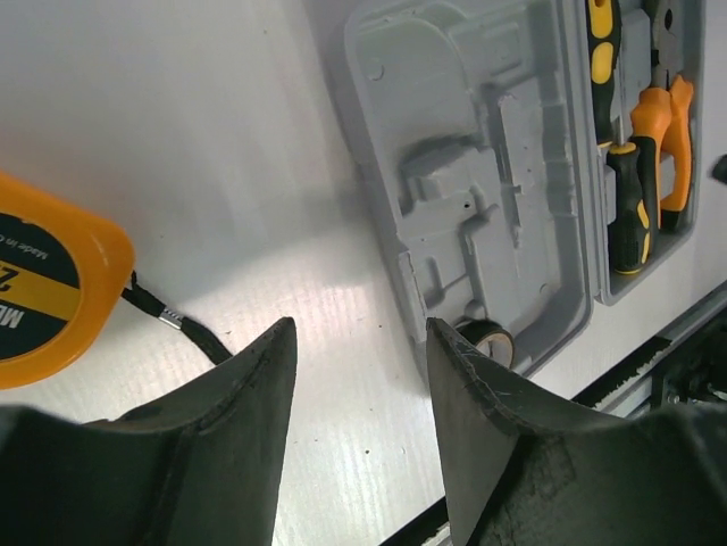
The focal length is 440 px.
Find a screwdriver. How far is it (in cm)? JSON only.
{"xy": [629, 238], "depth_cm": 27.2}
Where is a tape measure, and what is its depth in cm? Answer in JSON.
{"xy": [66, 261], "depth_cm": 12.2}
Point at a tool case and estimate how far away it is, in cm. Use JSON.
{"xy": [466, 105], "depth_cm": 20.2}
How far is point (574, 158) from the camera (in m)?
0.230
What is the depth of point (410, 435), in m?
0.244
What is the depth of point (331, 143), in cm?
17.6
